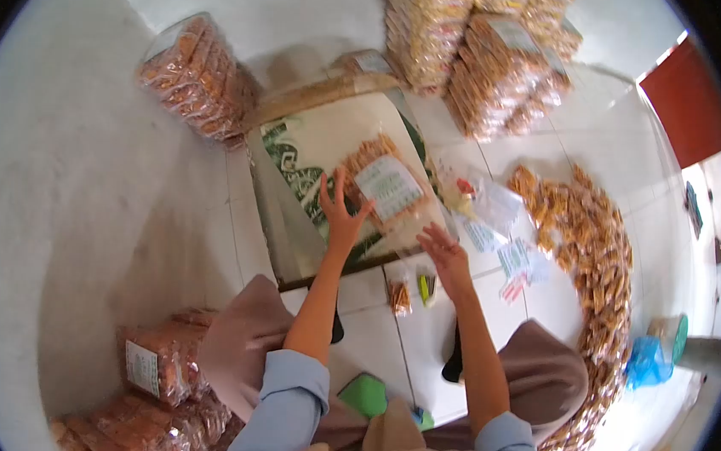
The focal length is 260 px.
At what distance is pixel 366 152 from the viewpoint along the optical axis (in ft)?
1.65

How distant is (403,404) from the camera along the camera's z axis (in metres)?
0.42

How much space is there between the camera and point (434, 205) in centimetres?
51.4

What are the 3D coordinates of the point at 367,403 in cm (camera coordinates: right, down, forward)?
(2.0, 38.6, 47.3)

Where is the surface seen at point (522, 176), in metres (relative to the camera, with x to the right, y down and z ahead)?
(0.508, -0.163, 0.697)

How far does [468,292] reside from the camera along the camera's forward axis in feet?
1.28

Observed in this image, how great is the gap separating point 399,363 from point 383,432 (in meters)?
0.30

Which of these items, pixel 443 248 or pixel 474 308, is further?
pixel 443 248

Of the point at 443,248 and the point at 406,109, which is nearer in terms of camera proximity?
the point at 443,248

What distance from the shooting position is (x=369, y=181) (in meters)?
0.48

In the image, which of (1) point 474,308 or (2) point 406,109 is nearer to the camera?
(1) point 474,308

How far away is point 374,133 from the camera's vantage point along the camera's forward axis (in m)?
0.55

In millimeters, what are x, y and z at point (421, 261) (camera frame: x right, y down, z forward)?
(161, 93, 673)

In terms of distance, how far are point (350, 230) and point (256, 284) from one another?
7.67 inches

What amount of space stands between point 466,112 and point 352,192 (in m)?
0.44

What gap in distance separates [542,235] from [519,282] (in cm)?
16.9

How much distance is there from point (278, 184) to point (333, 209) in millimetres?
161

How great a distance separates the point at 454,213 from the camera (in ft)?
2.31

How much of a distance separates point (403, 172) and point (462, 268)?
20.4 centimetres

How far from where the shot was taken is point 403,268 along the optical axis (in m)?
0.67

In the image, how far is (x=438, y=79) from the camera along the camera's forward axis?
2.269 ft
